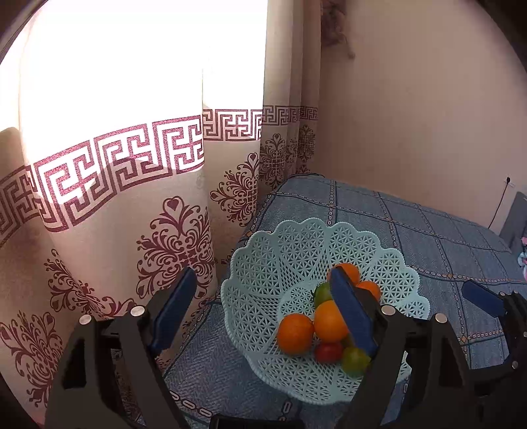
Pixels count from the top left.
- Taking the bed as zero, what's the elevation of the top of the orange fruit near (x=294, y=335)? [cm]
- 3.6 cm
